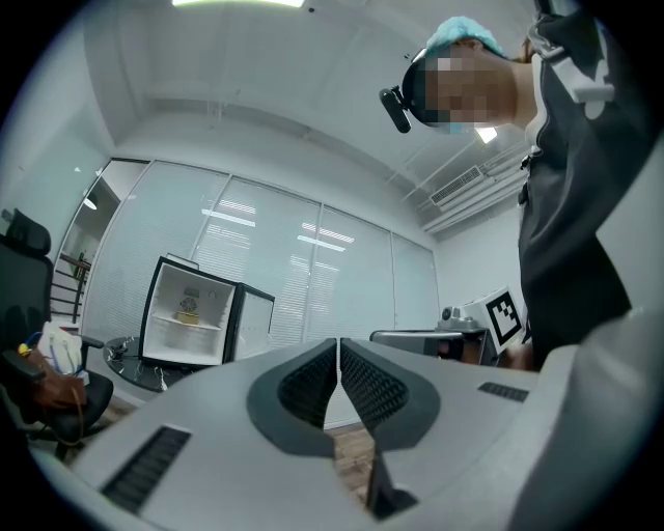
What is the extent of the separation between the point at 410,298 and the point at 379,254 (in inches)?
30.16

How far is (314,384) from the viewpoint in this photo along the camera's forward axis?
0.262ft

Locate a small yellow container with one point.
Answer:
[188,317]

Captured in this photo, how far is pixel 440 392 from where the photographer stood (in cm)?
4.3

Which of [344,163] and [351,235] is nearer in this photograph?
[351,235]

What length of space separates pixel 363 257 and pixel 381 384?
6.049ft

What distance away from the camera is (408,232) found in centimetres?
245.3

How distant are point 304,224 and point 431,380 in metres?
1.712

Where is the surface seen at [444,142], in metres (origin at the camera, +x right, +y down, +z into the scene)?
(1.598, -1.788, 1.658)

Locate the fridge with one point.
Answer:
(176,340)

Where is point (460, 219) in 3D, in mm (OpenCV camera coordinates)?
(2205, -804, 2279)

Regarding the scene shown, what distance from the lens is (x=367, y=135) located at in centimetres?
181.6

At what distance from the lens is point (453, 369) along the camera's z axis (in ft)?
0.179

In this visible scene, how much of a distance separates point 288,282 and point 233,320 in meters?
0.722

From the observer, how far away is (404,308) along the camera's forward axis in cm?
193.4

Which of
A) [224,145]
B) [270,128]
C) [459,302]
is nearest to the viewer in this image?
[224,145]

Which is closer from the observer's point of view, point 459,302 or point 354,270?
point 354,270

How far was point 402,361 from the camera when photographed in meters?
0.073

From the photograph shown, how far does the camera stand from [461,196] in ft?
6.555
